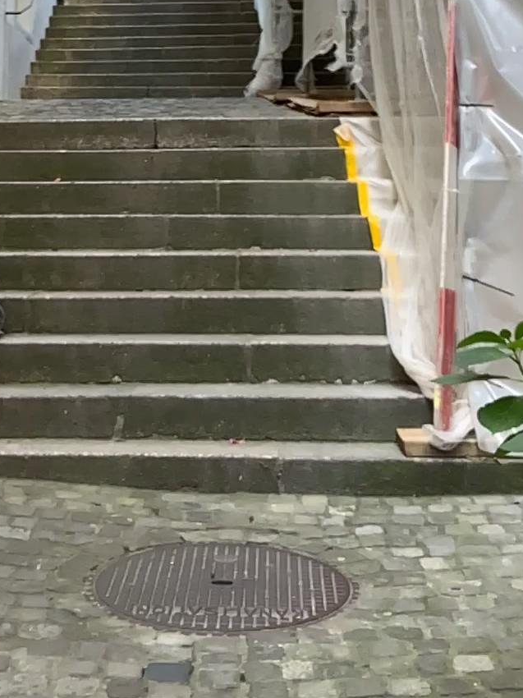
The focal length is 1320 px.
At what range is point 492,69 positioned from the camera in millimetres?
4525

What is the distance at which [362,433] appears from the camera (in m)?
5.00

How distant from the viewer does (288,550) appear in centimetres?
386

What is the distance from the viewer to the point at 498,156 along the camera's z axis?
14.9ft

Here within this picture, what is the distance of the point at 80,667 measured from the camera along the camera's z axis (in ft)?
9.89

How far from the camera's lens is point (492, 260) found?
4.57 metres
